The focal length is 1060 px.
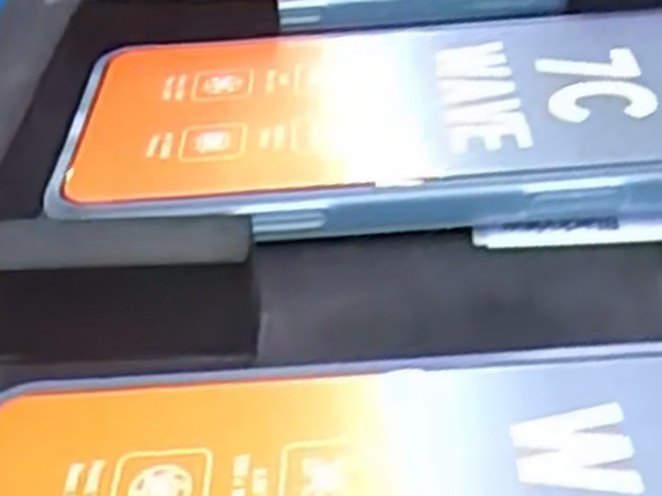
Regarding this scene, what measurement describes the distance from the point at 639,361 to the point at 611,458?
0.071 ft

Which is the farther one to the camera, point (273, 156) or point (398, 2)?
point (398, 2)

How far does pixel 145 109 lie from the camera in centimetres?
25.0

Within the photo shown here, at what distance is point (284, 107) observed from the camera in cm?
24.7

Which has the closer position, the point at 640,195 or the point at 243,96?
the point at 640,195

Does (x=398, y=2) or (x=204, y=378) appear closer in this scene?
(x=204, y=378)

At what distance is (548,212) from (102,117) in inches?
4.18

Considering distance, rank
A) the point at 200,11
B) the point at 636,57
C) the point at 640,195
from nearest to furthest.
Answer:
the point at 640,195 → the point at 636,57 → the point at 200,11

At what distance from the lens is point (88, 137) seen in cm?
24.5

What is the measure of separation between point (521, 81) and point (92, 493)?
0.14 m

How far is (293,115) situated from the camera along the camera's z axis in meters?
0.24

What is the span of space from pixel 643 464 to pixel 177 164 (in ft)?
0.40

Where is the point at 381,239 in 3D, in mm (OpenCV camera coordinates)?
(11, -2, 220)

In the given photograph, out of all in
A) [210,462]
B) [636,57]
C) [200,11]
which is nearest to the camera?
[210,462]

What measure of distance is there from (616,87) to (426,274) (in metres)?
0.07

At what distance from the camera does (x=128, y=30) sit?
0.28 metres

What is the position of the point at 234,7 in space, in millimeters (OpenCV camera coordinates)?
(-25, -63, 278)

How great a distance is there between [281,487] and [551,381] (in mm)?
46

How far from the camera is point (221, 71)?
0.26 meters

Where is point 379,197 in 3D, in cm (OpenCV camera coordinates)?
(1.0, -1.0, 21.6)

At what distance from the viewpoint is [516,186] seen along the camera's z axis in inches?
8.51

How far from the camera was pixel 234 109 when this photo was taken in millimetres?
248

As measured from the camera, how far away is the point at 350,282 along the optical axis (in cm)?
21.5
